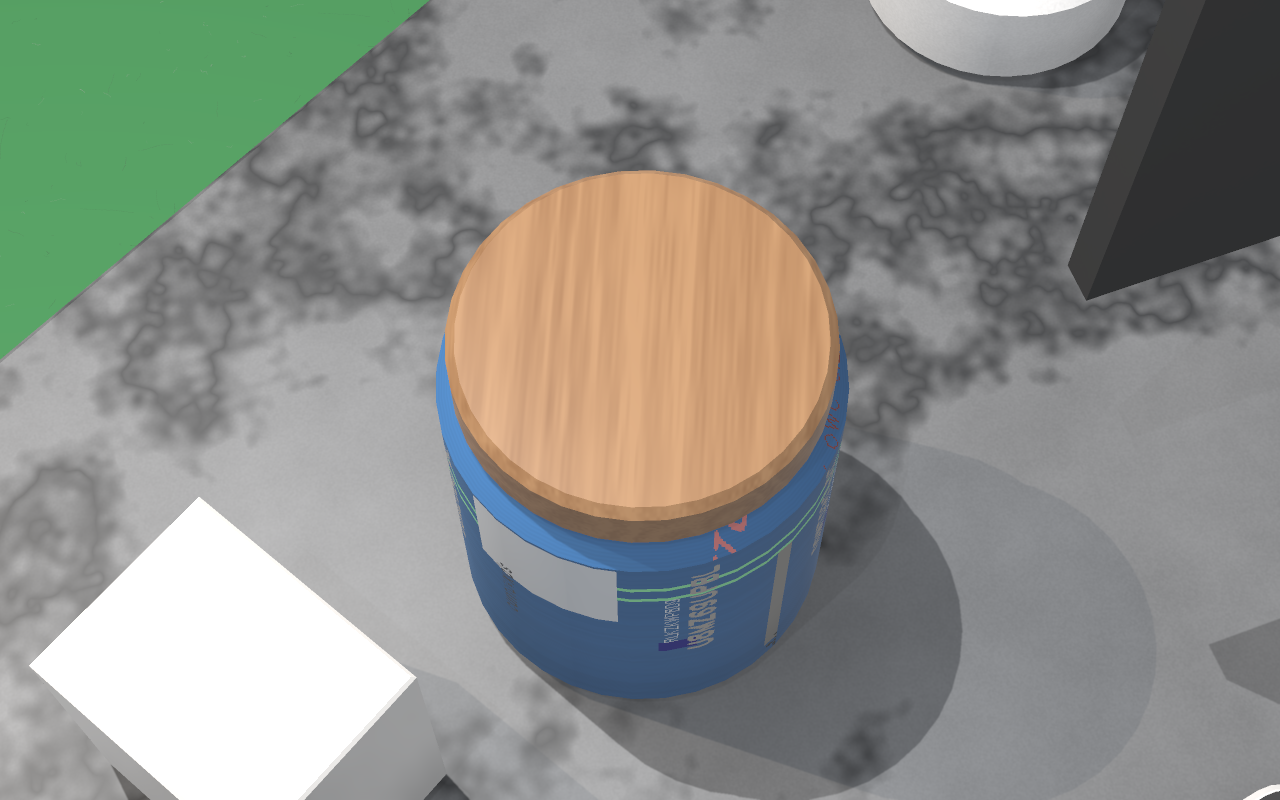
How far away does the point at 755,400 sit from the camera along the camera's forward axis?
15.95 inches

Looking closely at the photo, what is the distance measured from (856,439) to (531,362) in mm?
136

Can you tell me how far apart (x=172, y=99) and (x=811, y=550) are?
3.144 feet

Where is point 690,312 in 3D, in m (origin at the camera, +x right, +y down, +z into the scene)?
(0.010, -0.017, 0.414)

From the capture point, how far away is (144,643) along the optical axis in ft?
1.382

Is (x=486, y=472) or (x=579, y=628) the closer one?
(x=486, y=472)

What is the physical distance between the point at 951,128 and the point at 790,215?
5.2 cm

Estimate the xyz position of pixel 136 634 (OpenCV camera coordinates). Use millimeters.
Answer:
(-102, 48, 422)

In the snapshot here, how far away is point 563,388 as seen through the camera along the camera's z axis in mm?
406

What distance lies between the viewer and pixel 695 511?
1.301ft

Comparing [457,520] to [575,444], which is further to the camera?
[457,520]

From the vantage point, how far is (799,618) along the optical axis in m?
0.499

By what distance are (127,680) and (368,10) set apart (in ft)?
3.262

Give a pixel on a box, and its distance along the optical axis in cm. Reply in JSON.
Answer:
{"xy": [237, 681], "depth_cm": 41.8}

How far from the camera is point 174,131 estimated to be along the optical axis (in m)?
1.319

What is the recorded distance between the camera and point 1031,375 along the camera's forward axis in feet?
1.731

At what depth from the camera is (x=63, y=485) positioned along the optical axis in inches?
20.28

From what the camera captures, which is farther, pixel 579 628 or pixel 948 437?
pixel 948 437
